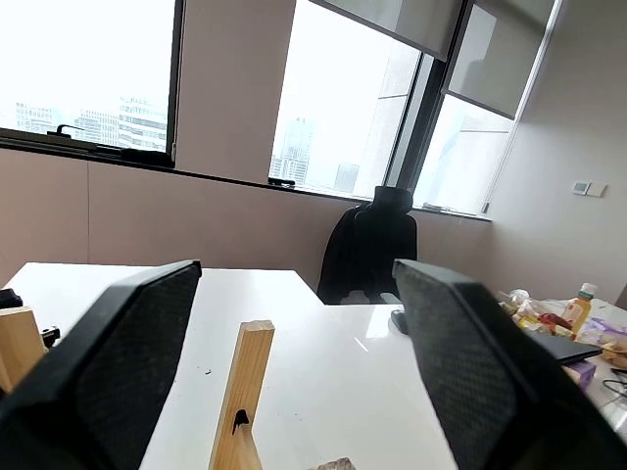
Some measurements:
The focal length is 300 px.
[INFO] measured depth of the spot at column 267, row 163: 1.6 meters
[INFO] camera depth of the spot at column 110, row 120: 1.3 meters
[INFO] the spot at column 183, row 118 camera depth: 1.4 meters
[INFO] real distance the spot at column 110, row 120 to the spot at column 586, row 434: 1.7 meters
